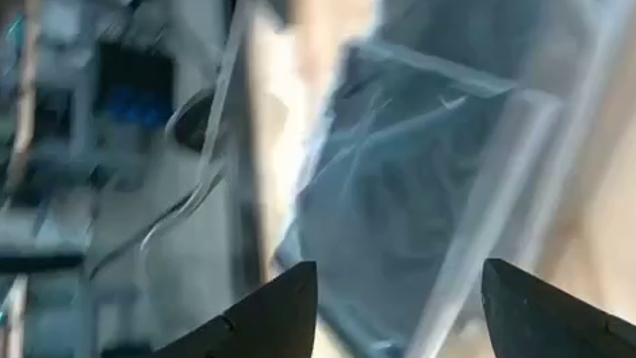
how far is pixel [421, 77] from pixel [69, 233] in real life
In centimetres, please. 349.2 centimetres
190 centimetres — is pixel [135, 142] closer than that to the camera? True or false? false
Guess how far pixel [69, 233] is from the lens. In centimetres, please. 319.0 centimetres
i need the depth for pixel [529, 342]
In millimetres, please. 76 millimetres
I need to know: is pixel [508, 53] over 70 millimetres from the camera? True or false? true
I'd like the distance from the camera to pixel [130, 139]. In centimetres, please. 338.0 centimetres
